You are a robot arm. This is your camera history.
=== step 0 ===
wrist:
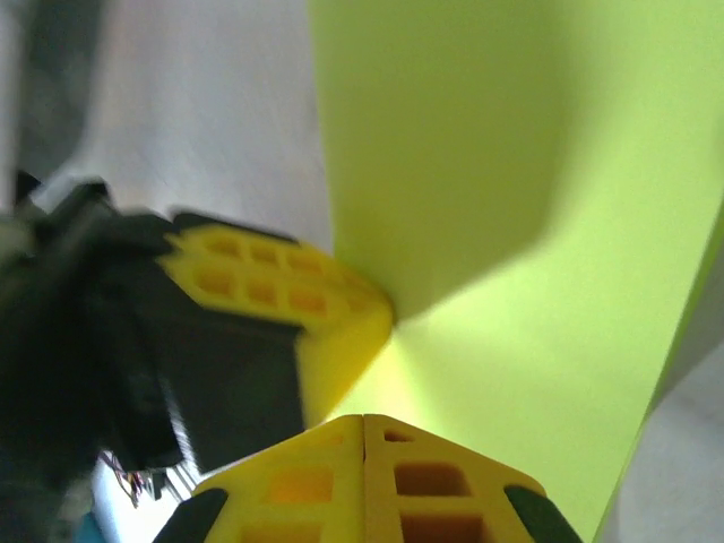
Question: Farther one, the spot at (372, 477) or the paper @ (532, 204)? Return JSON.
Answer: {"result": "paper @ (532, 204)"}

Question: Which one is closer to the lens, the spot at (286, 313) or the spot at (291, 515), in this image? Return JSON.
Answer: {"result": "spot at (291, 515)"}

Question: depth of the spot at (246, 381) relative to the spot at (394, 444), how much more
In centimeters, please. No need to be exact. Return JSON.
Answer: {"result_cm": 3}

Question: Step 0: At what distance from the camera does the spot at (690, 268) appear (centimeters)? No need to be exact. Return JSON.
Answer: {"result_cm": 8}

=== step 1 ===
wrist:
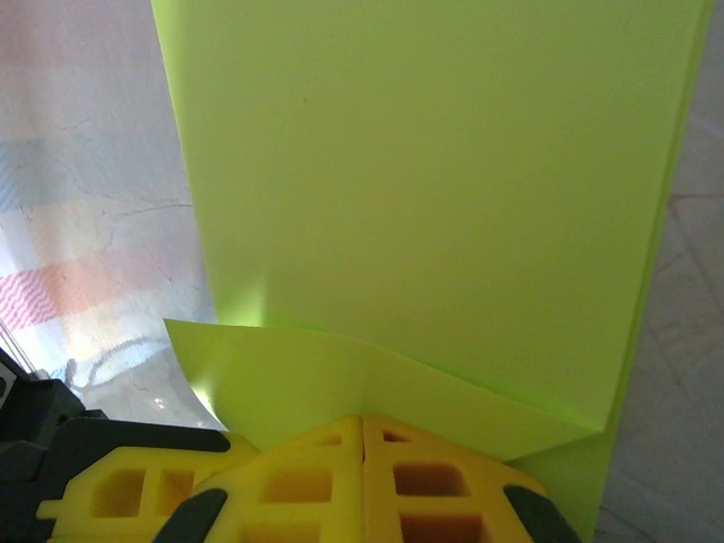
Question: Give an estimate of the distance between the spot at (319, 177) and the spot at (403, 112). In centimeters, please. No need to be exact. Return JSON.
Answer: {"result_cm": 2}

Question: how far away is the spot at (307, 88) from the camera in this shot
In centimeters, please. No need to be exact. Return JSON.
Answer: {"result_cm": 8}

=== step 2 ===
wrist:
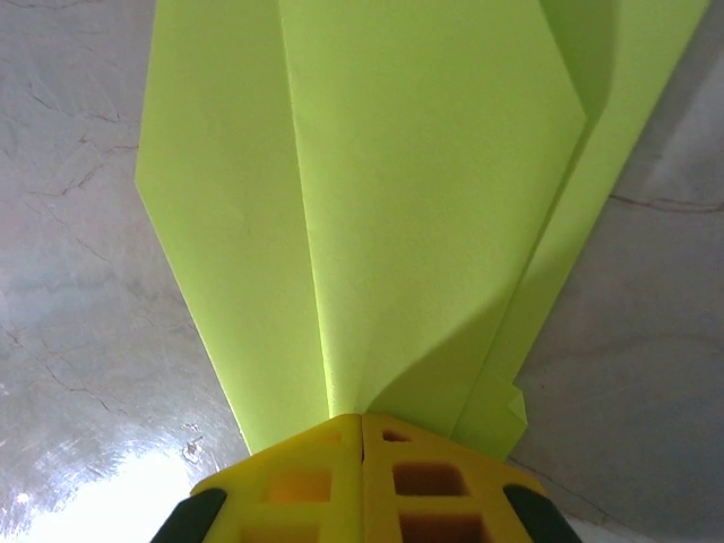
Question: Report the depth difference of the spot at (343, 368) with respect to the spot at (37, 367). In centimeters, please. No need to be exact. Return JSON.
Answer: {"result_cm": -6}

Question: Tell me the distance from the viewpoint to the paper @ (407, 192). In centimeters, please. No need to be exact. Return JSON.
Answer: {"result_cm": 7}

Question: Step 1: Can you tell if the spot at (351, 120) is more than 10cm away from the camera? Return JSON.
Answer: {"result": false}

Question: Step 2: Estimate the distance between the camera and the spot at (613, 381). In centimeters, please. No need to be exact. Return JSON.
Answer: {"result_cm": 7}

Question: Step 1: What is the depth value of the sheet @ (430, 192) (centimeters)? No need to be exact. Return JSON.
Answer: {"result_cm": 7}

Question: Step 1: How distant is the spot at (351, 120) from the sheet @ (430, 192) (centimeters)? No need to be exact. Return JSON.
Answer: {"result_cm": 2}

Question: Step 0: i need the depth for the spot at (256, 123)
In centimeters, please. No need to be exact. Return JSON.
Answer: {"result_cm": 16}

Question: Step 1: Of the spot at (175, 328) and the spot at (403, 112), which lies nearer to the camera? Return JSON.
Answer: {"result": "spot at (403, 112)"}

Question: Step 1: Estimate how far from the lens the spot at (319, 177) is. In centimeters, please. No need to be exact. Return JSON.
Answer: {"result_cm": 8}

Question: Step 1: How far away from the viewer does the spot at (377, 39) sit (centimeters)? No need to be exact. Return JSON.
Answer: {"result_cm": 6}

